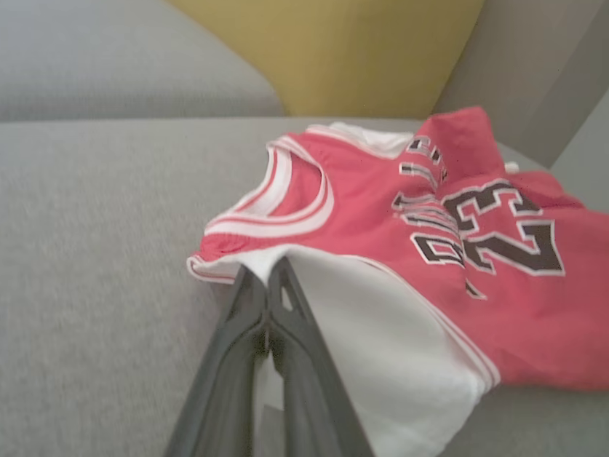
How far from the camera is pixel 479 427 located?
18.7cm

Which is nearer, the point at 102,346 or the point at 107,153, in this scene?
the point at 102,346

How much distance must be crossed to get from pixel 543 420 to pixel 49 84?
600 mm

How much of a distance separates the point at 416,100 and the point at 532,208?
0.50 meters

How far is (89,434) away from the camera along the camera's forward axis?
12.7 cm

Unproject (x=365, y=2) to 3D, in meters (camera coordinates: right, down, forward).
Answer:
(0.093, -0.345, 0.555)

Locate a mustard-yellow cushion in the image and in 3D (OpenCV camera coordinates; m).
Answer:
(323, 30), at (0.031, -0.331, 0.603)

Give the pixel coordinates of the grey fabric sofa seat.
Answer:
(53, 196)

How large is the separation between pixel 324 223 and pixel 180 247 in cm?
10.0

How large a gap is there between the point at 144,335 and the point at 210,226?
0.07 meters

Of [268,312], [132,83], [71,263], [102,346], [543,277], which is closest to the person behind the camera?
[268,312]

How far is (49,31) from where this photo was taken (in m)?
0.52

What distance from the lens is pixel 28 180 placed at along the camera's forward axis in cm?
22.3

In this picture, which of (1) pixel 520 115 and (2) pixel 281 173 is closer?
(2) pixel 281 173

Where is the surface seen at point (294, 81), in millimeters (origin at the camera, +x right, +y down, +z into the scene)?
(-20, -281, 683)

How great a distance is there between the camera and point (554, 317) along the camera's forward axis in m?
0.25

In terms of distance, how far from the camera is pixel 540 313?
9.83 inches

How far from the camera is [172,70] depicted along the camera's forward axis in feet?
1.79

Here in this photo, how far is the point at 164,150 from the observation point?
0.30m

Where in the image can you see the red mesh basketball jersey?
(367, 196)
